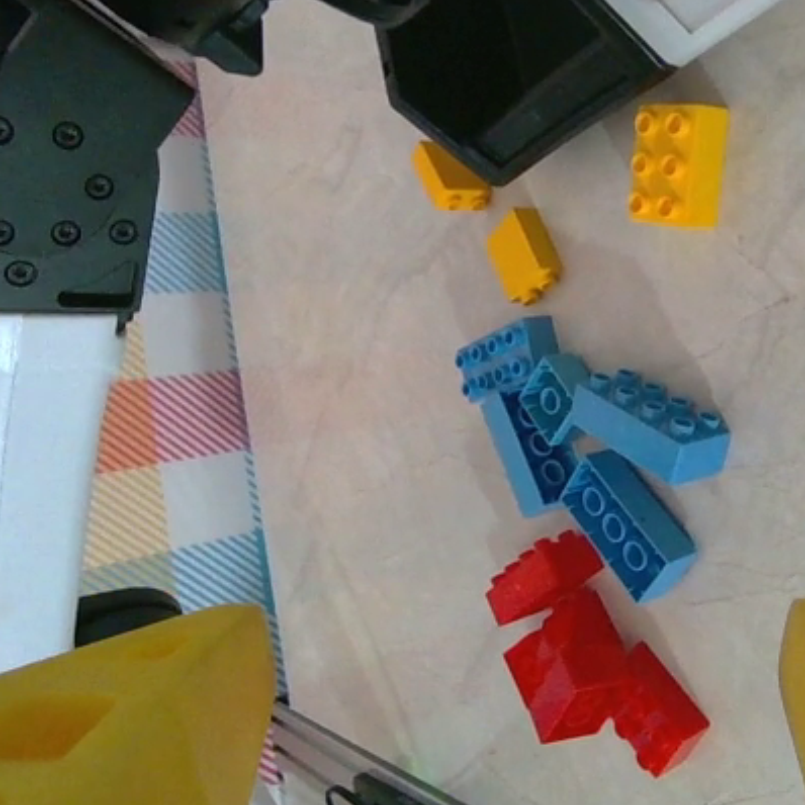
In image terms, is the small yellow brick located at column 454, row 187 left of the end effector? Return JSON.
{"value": true}
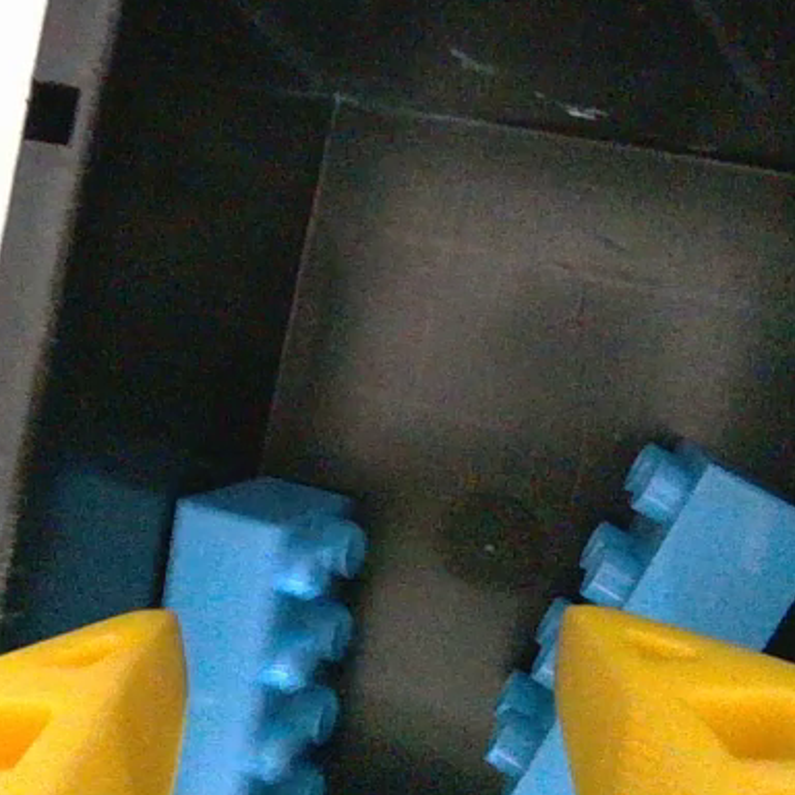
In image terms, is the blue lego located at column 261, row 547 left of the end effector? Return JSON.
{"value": true}
